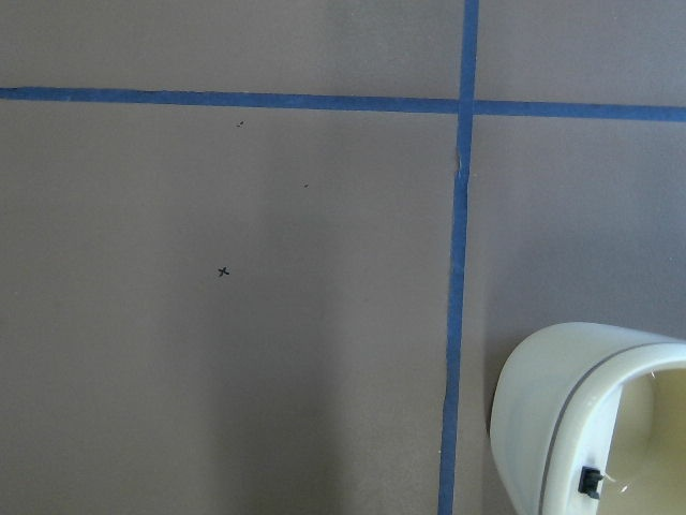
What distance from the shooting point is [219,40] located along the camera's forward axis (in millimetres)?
360

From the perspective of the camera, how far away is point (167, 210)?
360 mm

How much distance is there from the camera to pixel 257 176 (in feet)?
1.172

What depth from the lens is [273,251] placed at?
0.356m

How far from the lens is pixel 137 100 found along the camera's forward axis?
36.2cm

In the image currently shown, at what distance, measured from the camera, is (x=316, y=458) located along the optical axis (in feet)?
1.161

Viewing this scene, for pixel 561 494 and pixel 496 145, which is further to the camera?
pixel 496 145

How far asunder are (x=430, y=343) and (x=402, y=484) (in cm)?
10.1

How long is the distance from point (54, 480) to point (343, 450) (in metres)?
0.215

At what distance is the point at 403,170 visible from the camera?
1.155 feet

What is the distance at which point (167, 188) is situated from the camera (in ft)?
1.183

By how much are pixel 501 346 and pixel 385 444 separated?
0.352 feet

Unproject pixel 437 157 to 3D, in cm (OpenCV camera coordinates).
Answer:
(6.6, -7.0, 35.1)

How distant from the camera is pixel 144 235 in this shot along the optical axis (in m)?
0.361

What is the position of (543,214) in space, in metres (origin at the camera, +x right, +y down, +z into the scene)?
(0.140, -0.029, 0.347)

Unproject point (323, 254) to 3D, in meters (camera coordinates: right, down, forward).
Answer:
(-0.015, -0.001, 0.355)

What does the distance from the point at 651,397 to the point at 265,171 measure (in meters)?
0.310

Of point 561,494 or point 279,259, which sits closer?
point 561,494

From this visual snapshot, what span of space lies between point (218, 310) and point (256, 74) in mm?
173

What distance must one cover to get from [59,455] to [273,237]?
0.225m
